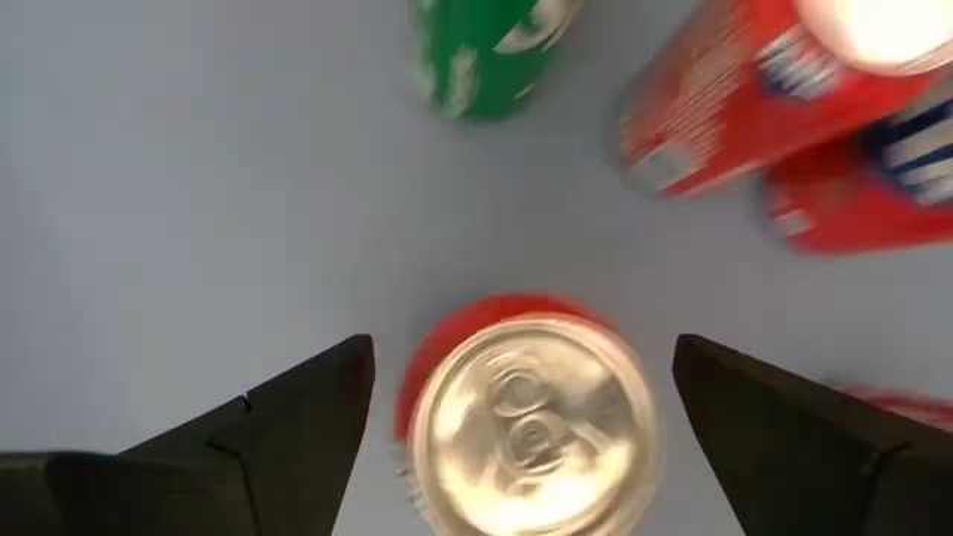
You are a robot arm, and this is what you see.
### Could you estimate how far the red can at (530, 425) is from the camera in centimeters? No need to be exact. Tell me briefly.
11 cm or so.

